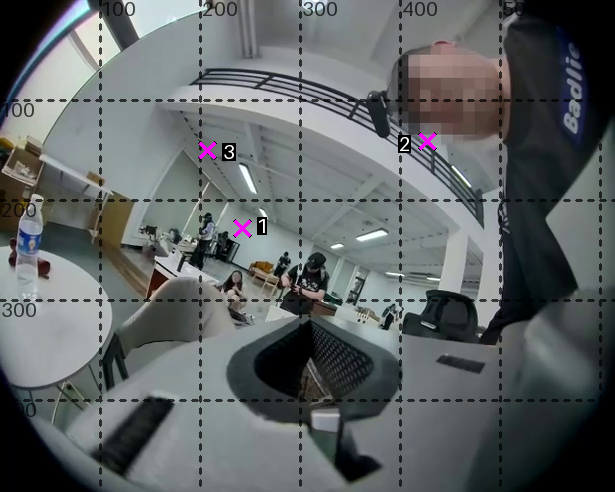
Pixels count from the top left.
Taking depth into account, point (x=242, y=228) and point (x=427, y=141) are 17.7 ft apart.
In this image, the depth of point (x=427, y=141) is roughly 6.1 ft.
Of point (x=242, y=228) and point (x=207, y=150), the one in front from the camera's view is point (x=207, y=150).
